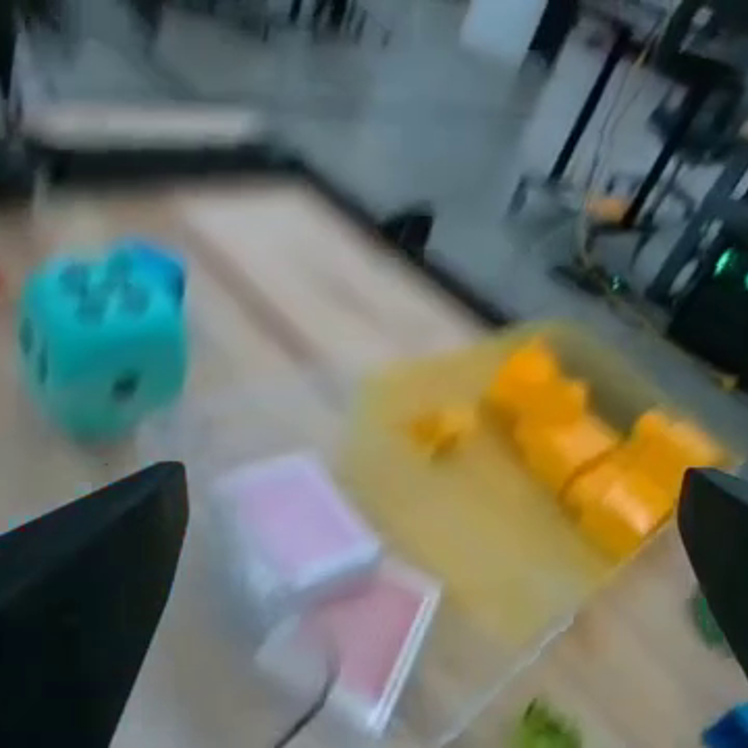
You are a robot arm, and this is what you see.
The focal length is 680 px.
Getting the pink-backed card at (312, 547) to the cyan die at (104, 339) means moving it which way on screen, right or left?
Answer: left
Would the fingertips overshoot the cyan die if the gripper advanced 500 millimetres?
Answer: Yes
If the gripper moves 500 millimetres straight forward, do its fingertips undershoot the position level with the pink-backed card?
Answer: No
